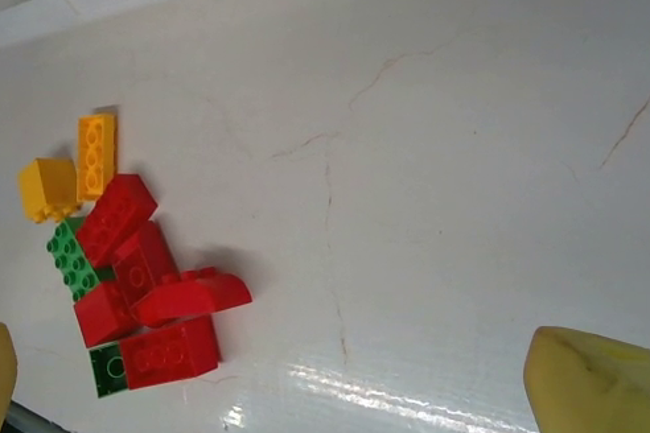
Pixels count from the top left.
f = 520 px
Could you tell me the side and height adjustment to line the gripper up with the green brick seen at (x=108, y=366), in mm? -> 104 mm left / 198 mm down
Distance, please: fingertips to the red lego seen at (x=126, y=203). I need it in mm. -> ~261 mm
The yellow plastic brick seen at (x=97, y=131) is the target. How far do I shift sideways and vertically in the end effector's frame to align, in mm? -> 125 mm left / 76 mm down
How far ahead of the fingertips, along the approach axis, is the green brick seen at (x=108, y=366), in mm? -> ~174 mm
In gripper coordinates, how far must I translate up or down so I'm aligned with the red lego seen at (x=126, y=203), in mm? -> 103 mm down
